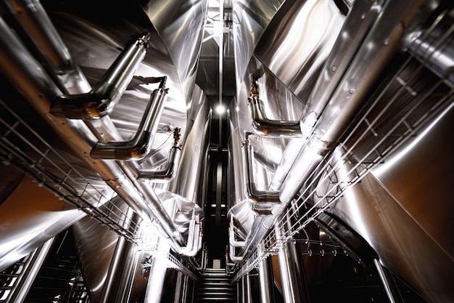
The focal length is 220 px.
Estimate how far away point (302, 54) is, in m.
1.558
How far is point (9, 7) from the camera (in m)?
0.991
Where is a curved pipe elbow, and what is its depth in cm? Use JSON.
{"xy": [104, 86], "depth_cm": 114.9}
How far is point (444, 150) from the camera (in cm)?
106.1
